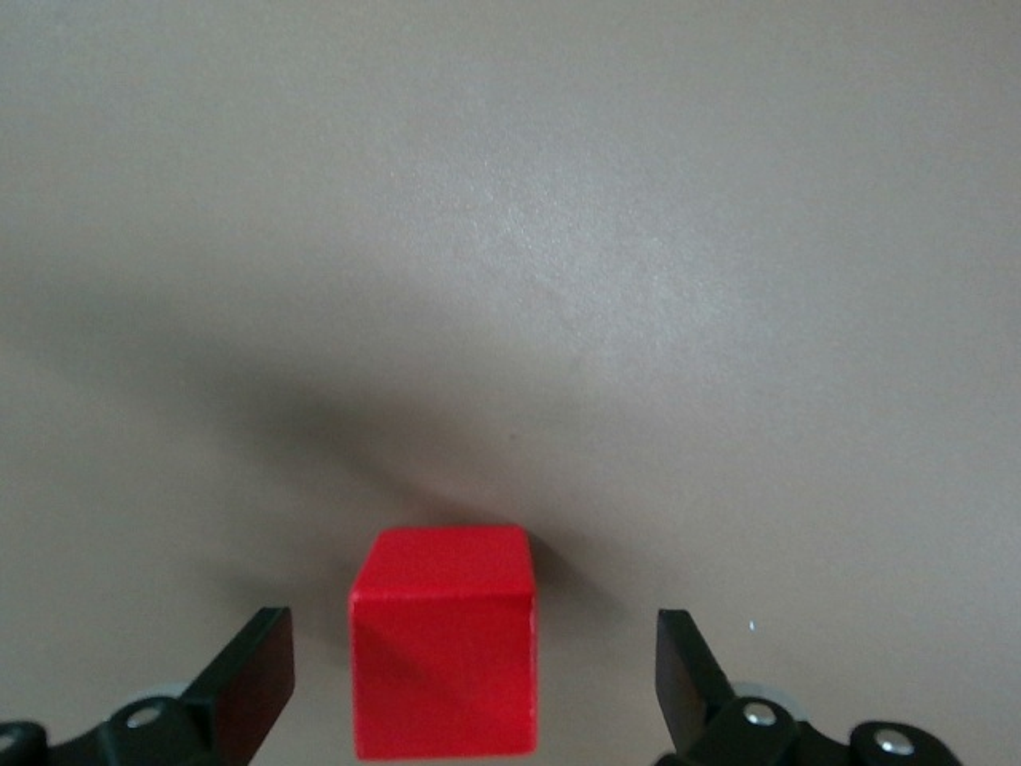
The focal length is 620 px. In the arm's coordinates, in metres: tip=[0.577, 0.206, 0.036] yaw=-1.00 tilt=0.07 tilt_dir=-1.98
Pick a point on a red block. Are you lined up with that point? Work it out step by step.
Red block: pixel (442, 643)
Going straight down, the gripper lands at: (476, 623)
Error right in the picture ≈ -0.008 m
Error up in the picture ≈ 0.003 m
Picture right, in the arm's axes = (cos(yaw), sin(yaw)) = (cos(-1.00), sin(-1.00)) = (0.540, -0.841)
Picture up, in the arm's axes = (-sin(yaw), cos(yaw)) = (0.841, 0.540)
Move = error right × picture right + error up × picture up = -0.008 × (0.540, -0.841) + 0.003 × (0.841, 0.540) = (-0.002, 0.008) m
Target = tip + move = (0.577, 0.206) + (-0.002, 0.008) = (0.575, 0.214) m
Distance to move = √((-0.002)² + 0.008²) = 0.008 m
Lined up (within 0.02 m)? 0.008 < 0.02, so yes
